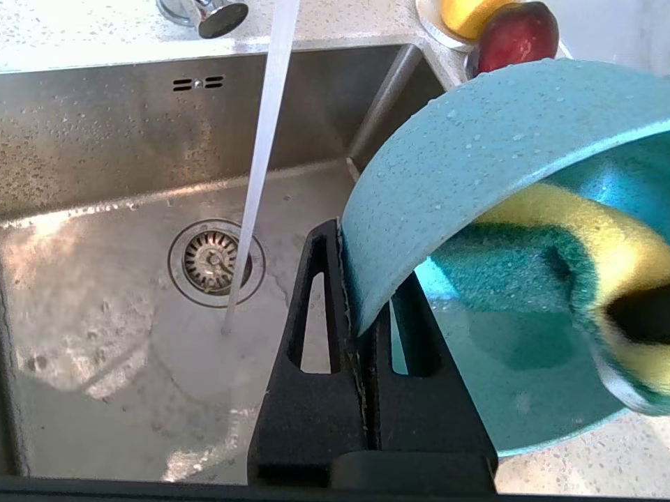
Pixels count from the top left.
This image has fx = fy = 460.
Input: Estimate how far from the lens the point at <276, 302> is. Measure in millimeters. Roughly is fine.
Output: 546 millimetres
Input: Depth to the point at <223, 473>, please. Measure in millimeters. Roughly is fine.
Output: 450 millimetres
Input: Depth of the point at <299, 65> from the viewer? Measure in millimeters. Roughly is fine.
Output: 485 millimetres
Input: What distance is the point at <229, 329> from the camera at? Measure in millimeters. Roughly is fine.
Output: 513 millimetres
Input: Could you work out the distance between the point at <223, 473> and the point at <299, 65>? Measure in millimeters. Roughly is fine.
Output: 433 millimetres
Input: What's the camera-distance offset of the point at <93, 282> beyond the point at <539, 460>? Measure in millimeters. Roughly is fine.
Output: 148 millimetres
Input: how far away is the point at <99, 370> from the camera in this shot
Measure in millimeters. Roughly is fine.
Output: 455 millimetres
